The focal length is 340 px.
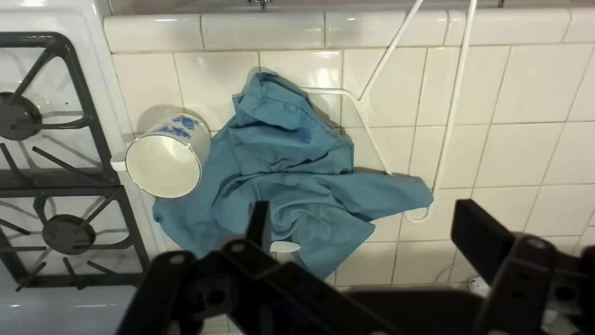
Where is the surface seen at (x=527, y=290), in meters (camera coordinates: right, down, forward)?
(0.058, 0.030, 0.087)

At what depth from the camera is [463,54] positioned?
0.45 meters

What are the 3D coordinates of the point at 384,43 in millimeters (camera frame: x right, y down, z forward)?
(109, -163, 441)

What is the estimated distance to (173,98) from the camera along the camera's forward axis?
475mm

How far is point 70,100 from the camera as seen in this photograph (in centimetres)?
50.8

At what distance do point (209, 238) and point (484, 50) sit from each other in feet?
1.62

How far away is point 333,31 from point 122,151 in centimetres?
35.4

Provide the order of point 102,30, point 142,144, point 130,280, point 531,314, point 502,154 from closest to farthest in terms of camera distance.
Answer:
point 531,314
point 142,144
point 102,30
point 502,154
point 130,280

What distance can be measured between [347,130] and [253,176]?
15.6 cm

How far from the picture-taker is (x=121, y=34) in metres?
0.43

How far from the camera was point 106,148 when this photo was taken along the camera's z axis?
0.52 m

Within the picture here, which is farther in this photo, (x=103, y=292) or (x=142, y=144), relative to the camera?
(x=103, y=292)

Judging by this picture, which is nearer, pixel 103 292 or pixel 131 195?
pixel 131 195

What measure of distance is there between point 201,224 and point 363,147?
287 mm

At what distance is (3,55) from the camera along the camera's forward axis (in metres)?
0.46

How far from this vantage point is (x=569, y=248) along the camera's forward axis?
632mm

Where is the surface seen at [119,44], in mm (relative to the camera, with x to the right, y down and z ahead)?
(-231, -160, 437)

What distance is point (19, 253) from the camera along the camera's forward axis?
24.68 inches

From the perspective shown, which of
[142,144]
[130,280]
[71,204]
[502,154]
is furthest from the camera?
[130,280]

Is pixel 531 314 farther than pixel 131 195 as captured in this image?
No

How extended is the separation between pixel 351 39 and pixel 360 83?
0.06 metres

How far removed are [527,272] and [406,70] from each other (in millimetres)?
409

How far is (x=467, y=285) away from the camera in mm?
681
